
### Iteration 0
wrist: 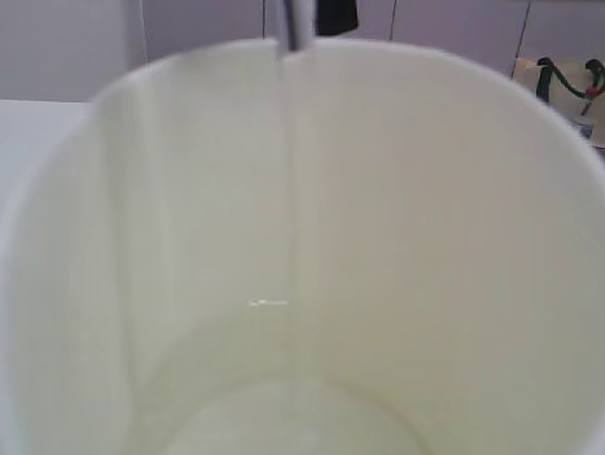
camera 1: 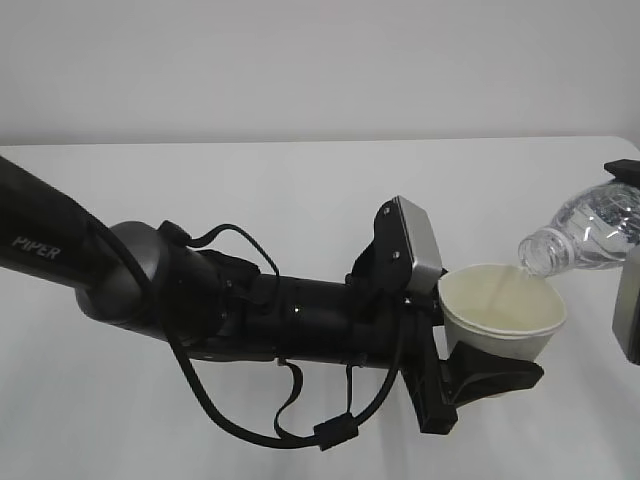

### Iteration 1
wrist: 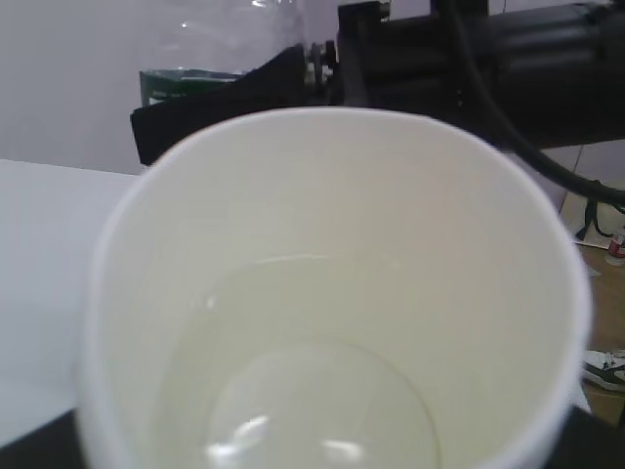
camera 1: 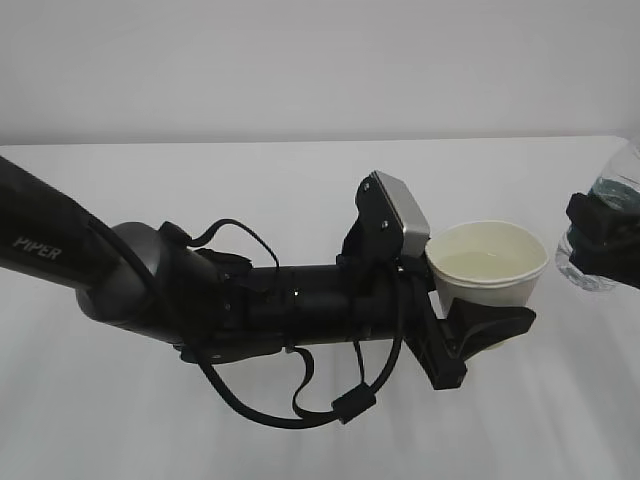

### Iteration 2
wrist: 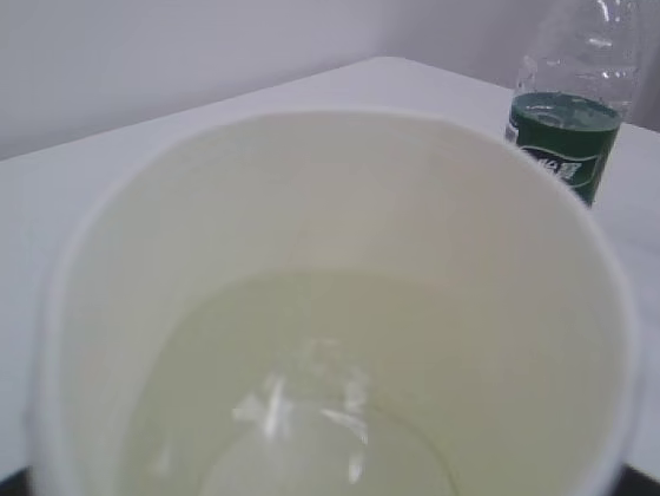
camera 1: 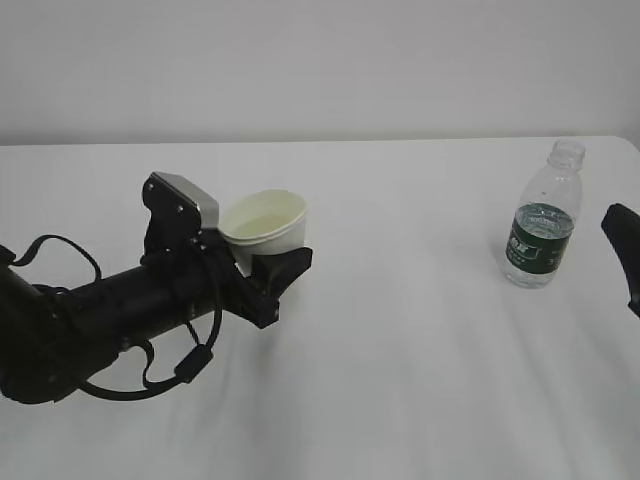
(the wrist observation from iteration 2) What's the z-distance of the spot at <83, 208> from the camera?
Estimated at 0.35 metres.
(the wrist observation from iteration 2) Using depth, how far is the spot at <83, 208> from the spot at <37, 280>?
approx 0.07 metres
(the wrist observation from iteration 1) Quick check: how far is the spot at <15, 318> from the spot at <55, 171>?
roughly 0.25 metres
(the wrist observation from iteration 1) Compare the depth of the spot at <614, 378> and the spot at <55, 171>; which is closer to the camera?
It's the spot at <55, 171>.
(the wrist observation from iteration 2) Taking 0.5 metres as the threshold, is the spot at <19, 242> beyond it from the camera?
no
